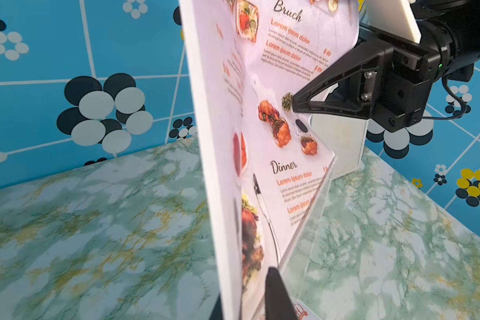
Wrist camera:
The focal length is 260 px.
> How far are you from the menu at pixel (270, 8)? Measure from the fingertips. Answer in cm. Just the number.
16.3
